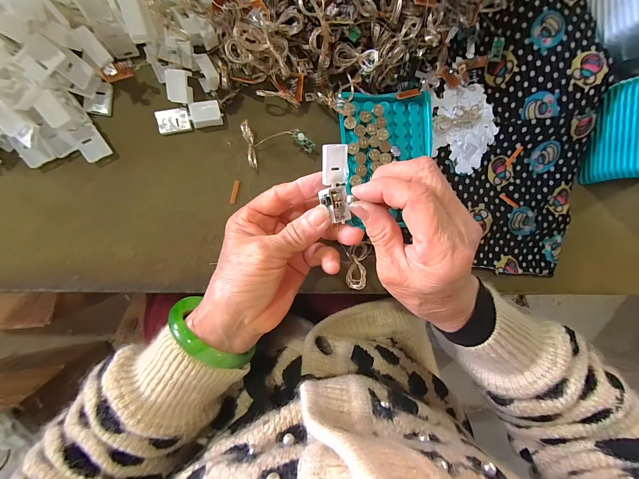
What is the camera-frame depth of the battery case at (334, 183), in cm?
19.9
